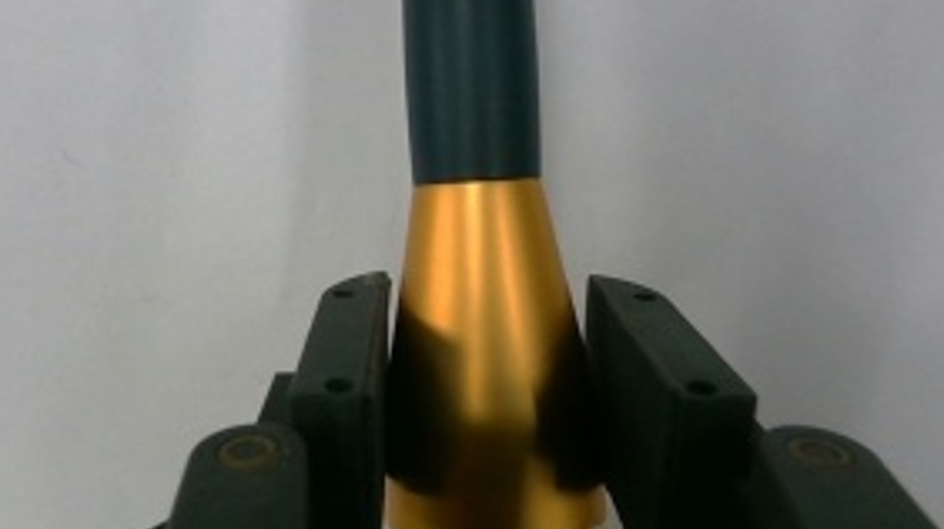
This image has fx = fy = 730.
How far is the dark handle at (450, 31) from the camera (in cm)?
8.4
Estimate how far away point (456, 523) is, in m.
0.080
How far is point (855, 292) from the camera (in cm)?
12.4
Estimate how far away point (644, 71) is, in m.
0.119
